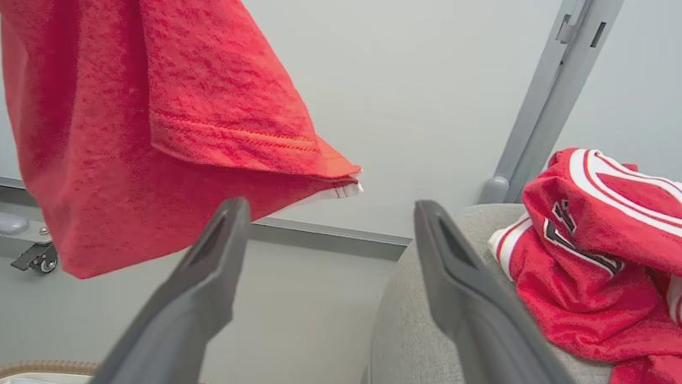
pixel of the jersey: x=629, y=254
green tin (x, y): Not found
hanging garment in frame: Yes
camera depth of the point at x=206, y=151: 15.4 centimeters
